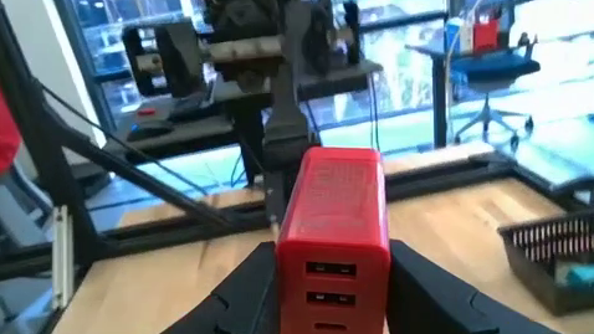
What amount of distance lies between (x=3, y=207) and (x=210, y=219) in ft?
3.541

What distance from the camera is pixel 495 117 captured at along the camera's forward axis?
3.239 m

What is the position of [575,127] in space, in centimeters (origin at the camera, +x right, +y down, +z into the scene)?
(211.9, -30.1, 303.0)

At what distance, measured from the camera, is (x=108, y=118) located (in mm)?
3389

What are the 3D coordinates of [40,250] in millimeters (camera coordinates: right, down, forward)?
(-444, 144, 685)

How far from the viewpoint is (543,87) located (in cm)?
355.4

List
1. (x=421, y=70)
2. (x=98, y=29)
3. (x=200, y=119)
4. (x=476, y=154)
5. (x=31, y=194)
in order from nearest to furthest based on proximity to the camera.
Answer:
(x=476, y=154) → (x=200, y=119) → (x=31, y=194) → (x=98, y=29) → (x=421, y=70)

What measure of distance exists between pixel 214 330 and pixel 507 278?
496 millimetres

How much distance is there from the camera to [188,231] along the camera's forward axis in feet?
2.214

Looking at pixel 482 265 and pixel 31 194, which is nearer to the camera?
pixel 482 265

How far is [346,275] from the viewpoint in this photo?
3.53 inches

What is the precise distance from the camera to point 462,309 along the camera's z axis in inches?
2.59

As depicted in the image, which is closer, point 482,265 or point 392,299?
point 392,299

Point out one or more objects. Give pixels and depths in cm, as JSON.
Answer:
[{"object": "red rectangular plastic charger block", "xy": [331, 260], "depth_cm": 8.9}]

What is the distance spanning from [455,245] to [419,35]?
3.270 metres

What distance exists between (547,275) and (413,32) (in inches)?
133.52

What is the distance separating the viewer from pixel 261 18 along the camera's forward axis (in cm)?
33.1

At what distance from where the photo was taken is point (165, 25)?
0.992 ft
